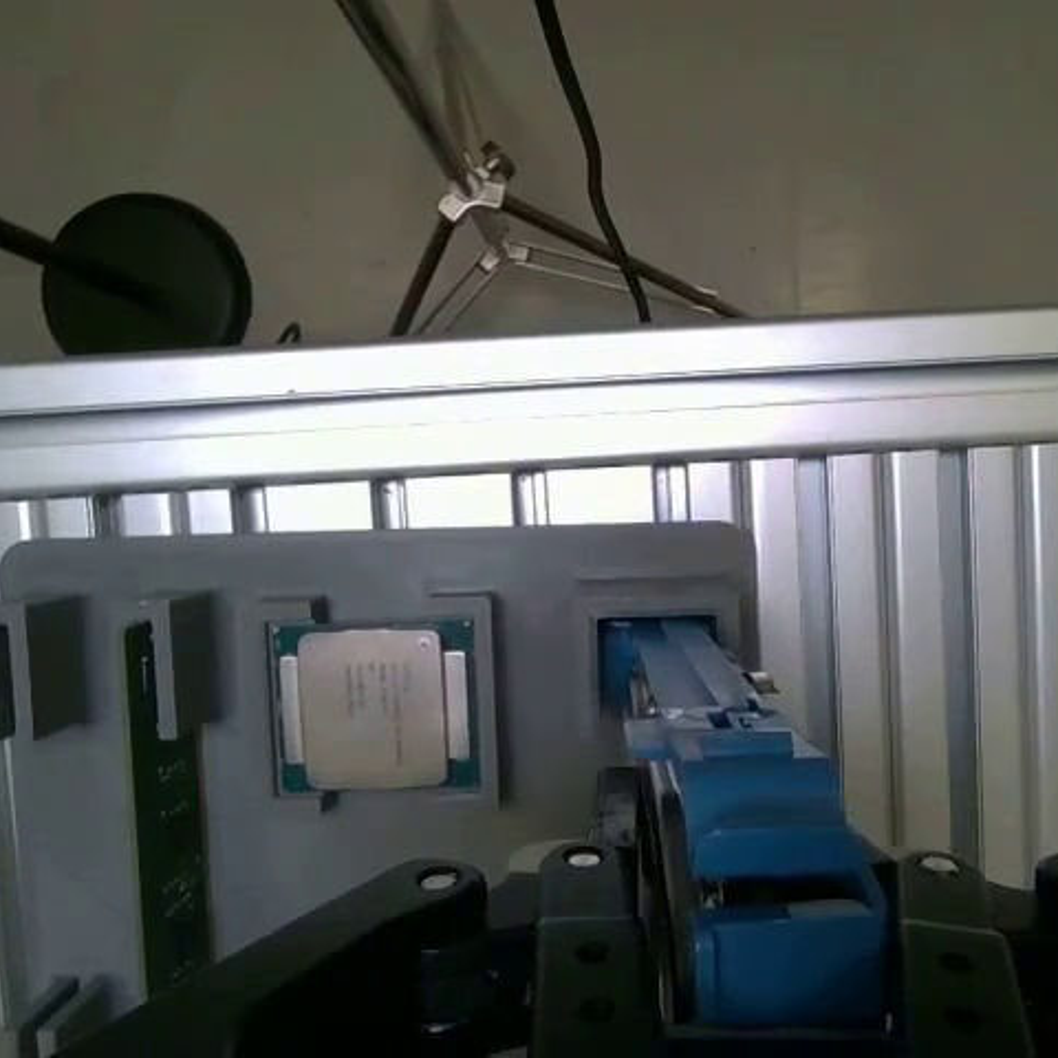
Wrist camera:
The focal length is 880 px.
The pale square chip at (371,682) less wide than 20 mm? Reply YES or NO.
NO
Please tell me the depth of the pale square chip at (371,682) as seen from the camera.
~22.2 cm
